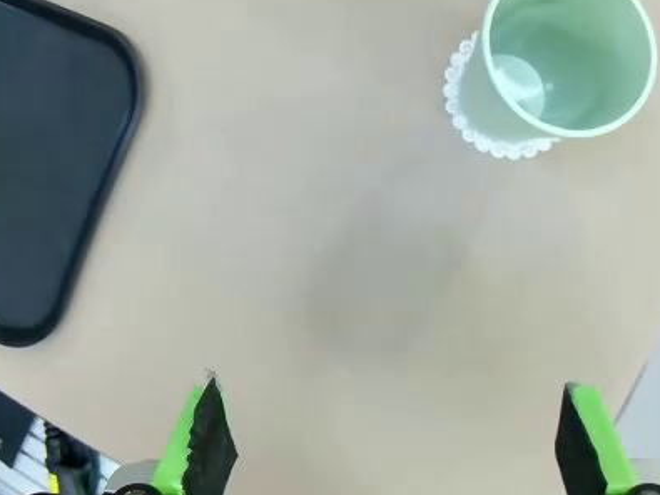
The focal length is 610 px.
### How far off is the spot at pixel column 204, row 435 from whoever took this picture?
124 millimeters

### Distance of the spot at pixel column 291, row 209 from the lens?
430 millimeters

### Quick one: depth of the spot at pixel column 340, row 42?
416 millimeters

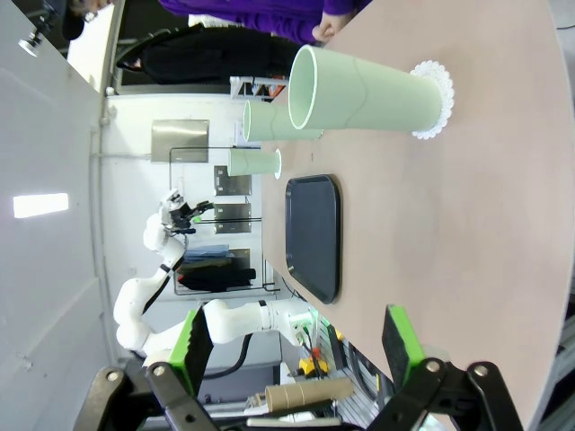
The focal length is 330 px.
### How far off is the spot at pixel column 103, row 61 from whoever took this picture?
3513 millimeters

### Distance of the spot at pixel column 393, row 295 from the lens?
441 millimeters

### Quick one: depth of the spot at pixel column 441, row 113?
327 millimeters

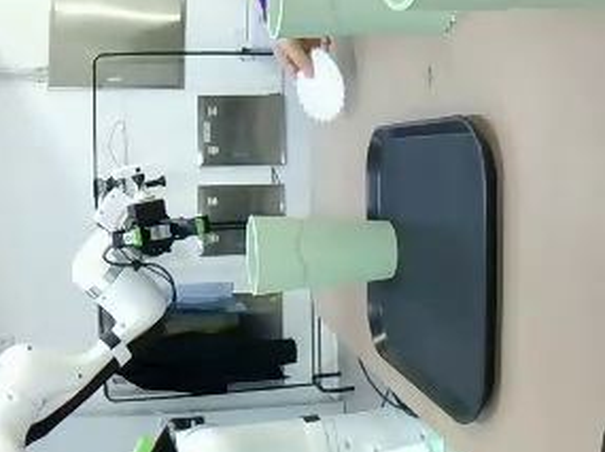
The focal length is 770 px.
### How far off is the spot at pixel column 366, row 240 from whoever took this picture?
829 millimeters

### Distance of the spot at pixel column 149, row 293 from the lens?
1268 millimeters

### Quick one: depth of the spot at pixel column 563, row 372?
493 millimeters

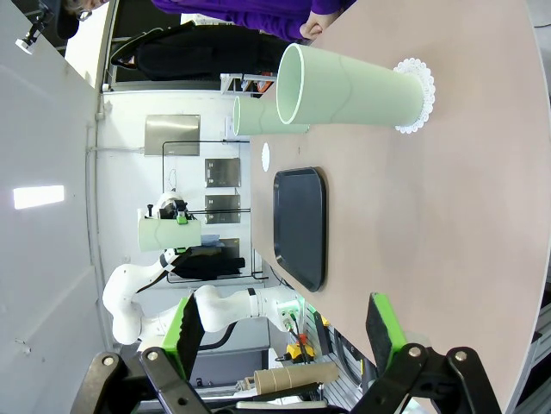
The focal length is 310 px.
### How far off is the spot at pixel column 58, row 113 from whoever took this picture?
2642 millimeters

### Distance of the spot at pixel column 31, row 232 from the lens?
2153 millimeters

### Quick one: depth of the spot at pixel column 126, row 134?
4040 millimeters

